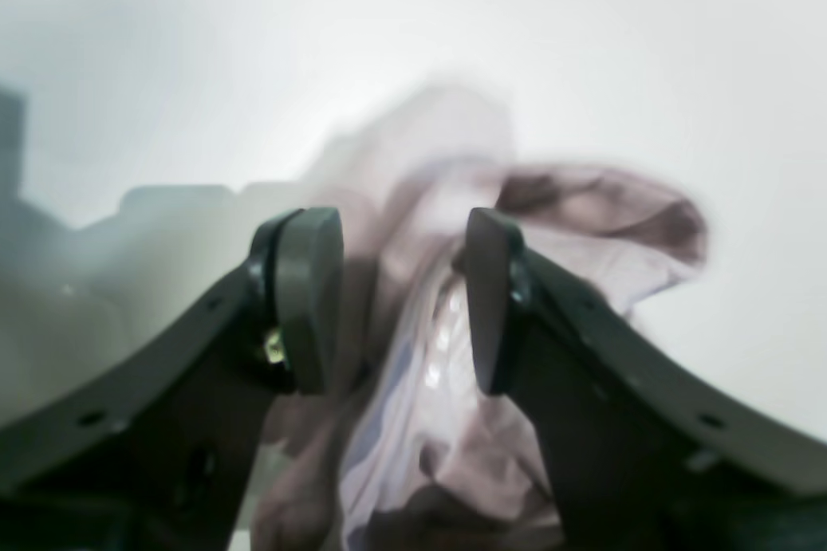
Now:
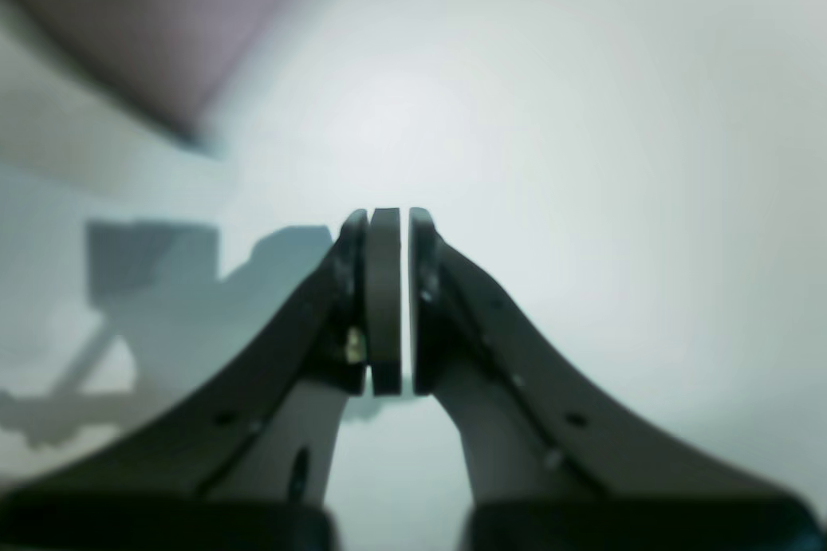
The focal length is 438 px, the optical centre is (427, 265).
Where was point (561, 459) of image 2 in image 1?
on the gripper
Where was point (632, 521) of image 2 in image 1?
on the gripper
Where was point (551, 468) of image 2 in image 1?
on the gripper
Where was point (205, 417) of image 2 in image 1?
on the gripper
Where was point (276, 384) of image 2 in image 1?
on the gripper
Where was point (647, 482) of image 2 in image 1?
on the gripper
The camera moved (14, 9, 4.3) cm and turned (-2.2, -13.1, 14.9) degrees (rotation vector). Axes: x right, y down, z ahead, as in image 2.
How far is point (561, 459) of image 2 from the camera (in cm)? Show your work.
Match in image 1: it moves with the camera, so can't triangulate
Depth ≈ 5.1 cm
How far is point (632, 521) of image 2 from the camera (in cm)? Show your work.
Match in image 1: it moves with the camera, so can't triangulate
Depth ≈ 3.8 cm
